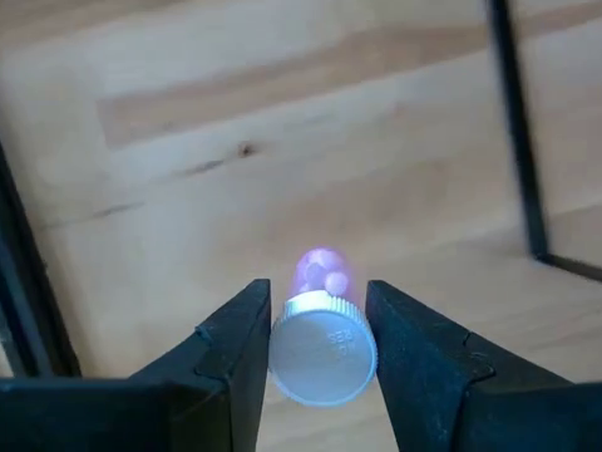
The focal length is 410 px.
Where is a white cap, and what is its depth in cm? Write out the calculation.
Position in the image: (324, 352)
Edges: (323, 290), (323, 406)
Size in pixels = 406 - 290 = 116 px
True size: about 2.6 cm
Depth = focal length * true size / size in pixels = 410 * 2.6 / 116 = 9.2 cm
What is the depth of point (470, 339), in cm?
7.2
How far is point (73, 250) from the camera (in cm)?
20.9
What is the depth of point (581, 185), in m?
0.208
